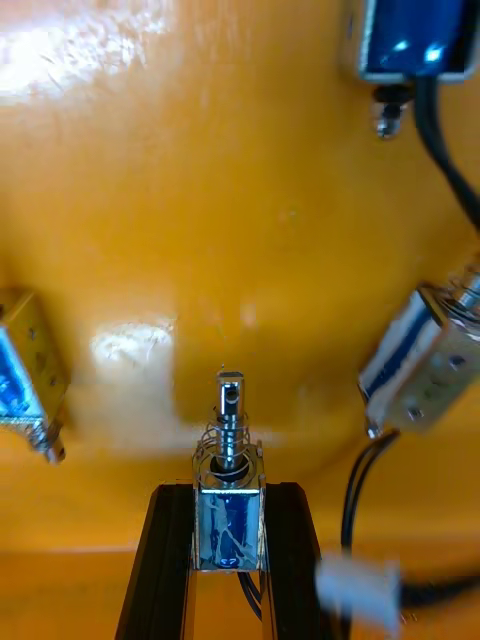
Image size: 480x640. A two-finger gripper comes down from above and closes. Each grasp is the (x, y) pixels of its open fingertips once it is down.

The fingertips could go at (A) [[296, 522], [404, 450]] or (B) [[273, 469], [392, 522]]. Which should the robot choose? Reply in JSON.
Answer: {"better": "B", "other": "slips"}

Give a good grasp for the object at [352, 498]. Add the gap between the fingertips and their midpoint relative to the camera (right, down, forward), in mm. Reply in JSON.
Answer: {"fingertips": [[309, 469], [395, 486]], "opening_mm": 27, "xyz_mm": [36, 49, 114]}

